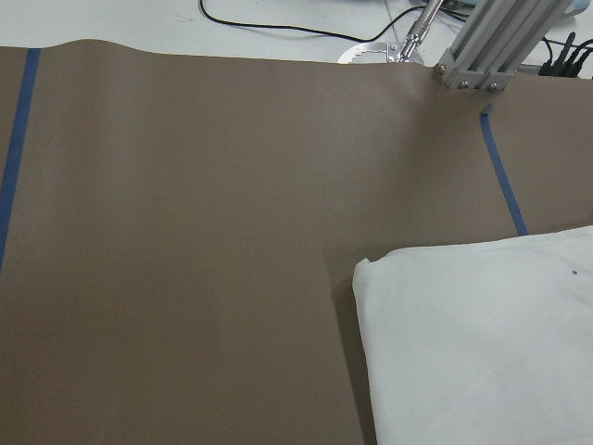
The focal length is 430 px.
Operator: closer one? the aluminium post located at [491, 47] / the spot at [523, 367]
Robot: the spot at [523, 367]
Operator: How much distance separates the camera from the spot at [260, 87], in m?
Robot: about 0.381 metres
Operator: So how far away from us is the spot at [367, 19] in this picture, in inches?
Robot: about 24.1 inches
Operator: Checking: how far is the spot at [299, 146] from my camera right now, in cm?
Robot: about 36.1 centimetres
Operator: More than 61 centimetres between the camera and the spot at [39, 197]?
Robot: nope
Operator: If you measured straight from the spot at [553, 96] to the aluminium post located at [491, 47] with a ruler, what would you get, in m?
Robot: about 0.119 metres
